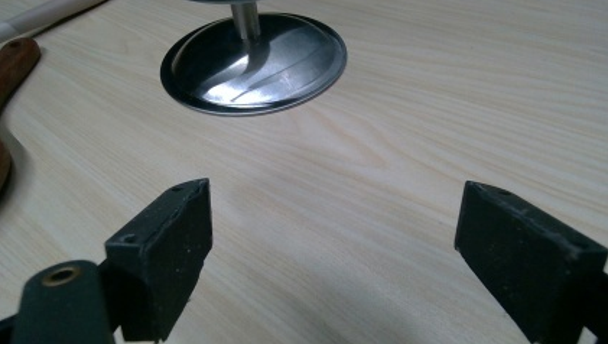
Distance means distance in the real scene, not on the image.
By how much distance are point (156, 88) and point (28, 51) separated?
0.125 m

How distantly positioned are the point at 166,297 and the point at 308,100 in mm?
172

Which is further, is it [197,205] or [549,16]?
[549,16]

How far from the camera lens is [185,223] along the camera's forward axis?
7.3 centimetres

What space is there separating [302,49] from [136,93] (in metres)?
0.129

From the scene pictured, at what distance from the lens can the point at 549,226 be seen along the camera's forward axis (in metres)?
0.068

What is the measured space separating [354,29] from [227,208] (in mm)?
202

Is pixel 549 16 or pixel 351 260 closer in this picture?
pixel 351 260

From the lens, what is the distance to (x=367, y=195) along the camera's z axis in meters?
0.166

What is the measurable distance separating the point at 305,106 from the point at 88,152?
14.1 centimetres

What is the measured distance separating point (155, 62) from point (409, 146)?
0.693 feet

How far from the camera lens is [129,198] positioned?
17.1 centimetres

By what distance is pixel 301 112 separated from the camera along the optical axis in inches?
8.27

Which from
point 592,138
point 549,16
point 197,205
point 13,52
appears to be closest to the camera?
point 197,205

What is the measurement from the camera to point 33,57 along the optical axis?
0.849ft

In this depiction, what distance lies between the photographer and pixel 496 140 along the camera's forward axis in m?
0.186

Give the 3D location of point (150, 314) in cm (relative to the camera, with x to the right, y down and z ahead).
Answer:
(-3.0, 2.8, 6.1)

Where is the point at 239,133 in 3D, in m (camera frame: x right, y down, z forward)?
(-0.041, -0.024, 0.199)

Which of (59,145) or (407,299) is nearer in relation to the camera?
(407,299)

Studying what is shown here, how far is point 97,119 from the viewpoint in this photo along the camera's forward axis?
0.215 m

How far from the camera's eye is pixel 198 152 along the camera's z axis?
0.191 metres

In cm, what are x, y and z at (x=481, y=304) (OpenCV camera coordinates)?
(7.3, 5.5, 12.9)

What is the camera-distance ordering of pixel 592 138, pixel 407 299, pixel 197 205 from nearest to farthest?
1. pixel 197 205
2. pixel 407 299
3. pixel 592 138
